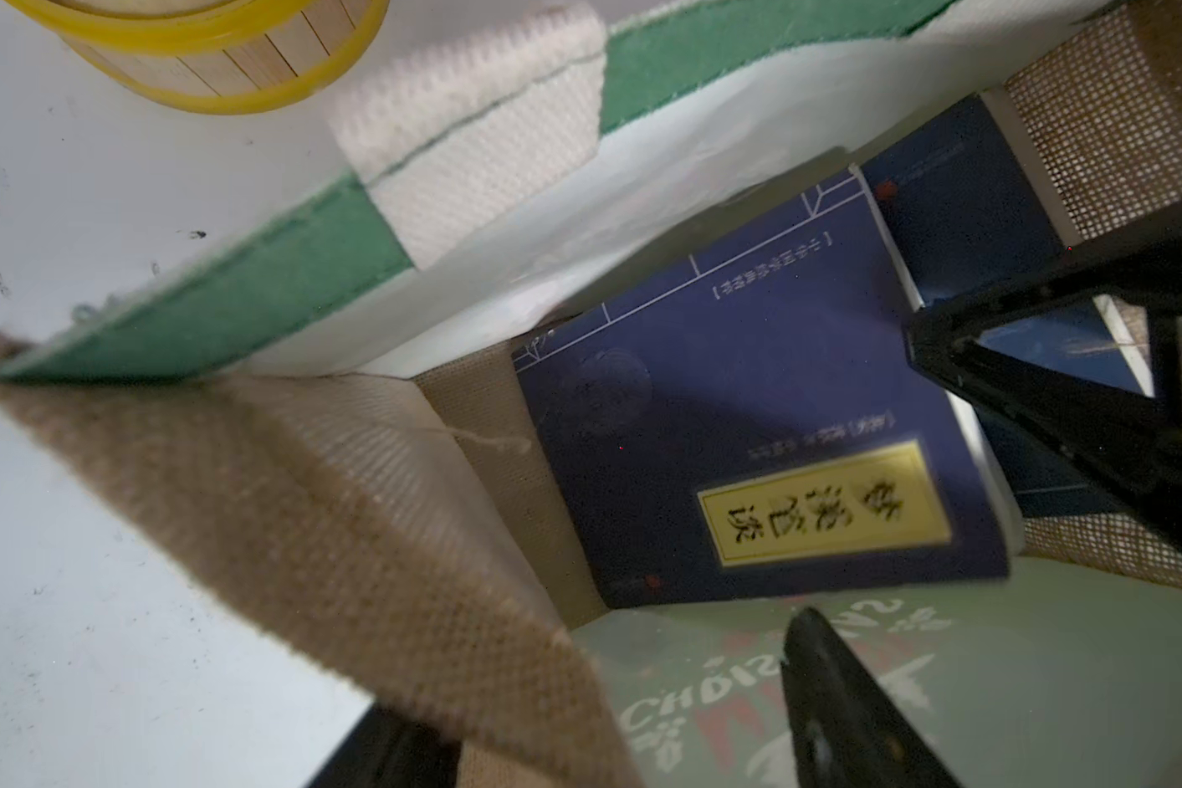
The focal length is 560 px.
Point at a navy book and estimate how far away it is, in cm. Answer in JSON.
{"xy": [822, 426], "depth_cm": 21.1}
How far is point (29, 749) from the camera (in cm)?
24.6
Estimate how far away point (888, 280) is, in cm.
19.0
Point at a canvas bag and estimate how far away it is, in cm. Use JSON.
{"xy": [766, 63], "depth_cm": 10.4}
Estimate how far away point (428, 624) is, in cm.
7.5
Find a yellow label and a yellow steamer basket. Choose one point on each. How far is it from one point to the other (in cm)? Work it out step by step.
Yellow label: pixel (889, 488), depth: about 20.6 cm
Yellow steamer basket: pixel (242, 57), depth: about 24.9 cm
Difference in the image plane: about 31.4 cm
Depth difference = 24.9 - 20.6 = 4.3 cm
Total distance = sqrt(difference in the image plane^2 + depth difference^2) = sqrt(31.4^2 + 4.3^2) = 31.7 cm
